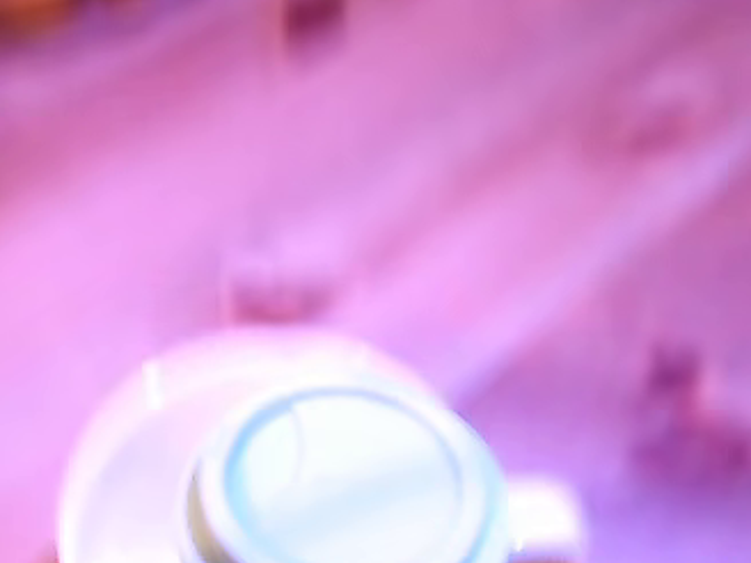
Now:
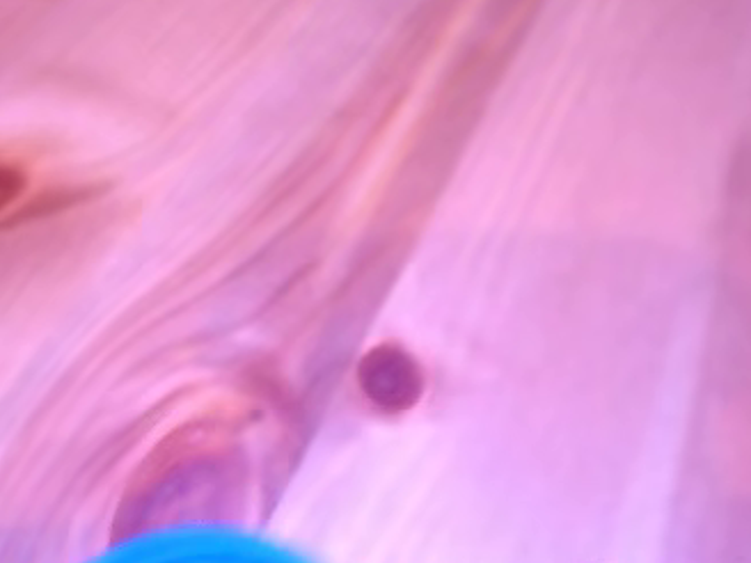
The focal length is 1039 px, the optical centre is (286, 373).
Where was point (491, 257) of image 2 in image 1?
out of view
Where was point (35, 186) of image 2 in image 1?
out of view
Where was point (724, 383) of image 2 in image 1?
out of view
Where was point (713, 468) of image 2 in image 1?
out of view
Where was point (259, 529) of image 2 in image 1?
out of view
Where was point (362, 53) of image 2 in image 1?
out of view
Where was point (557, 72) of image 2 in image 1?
out of view
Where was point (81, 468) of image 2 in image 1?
out of view
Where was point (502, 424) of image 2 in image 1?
out of view
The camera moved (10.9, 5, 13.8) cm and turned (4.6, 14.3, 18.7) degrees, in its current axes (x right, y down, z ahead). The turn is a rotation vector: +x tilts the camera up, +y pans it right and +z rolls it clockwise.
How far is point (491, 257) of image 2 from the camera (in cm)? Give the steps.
Same point in image 1: out of view, so can't triangulate
Depth by eye ≈ 18.3 cm
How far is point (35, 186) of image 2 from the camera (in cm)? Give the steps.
Same point in image 1: out of view, so can't triangulate
Depth by eye ≈ 18.7 cm
